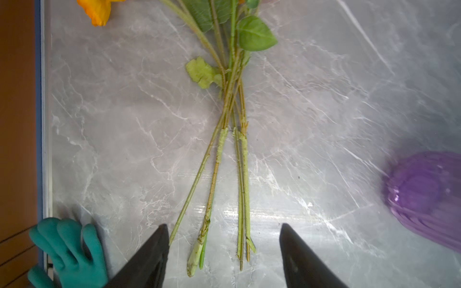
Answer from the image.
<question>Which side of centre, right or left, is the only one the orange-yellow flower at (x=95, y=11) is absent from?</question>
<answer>right</answer>
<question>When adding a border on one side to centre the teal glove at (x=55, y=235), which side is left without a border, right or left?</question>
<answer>right</answer>
